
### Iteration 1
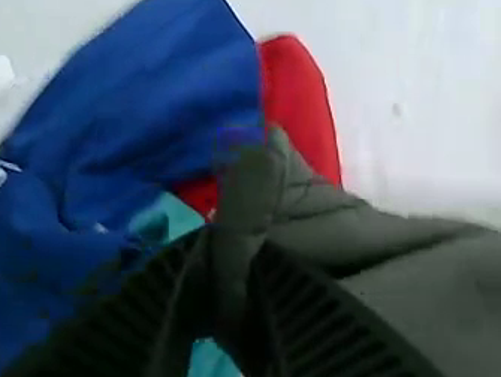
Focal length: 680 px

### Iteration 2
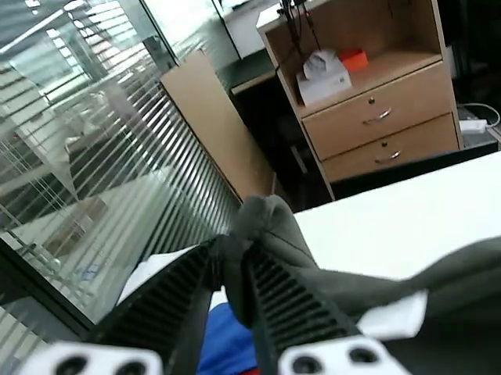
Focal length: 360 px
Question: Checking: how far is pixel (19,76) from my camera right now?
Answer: around 72.4 cm

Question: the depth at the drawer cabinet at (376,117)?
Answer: around 155.7 cm

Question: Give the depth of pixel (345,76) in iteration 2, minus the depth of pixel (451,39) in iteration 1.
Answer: 128.1 cm

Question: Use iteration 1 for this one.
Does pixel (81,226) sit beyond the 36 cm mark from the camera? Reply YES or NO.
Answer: NO

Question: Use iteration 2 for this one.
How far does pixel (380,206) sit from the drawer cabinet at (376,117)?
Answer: around 111.0 cm

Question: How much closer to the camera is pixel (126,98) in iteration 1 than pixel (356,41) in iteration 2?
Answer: 148.0 cm

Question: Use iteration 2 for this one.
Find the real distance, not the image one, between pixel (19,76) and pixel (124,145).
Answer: around 28.7 cm

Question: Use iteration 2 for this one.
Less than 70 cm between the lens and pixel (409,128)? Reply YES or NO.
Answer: NO

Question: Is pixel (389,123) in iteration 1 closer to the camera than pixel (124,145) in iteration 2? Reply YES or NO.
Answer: YES

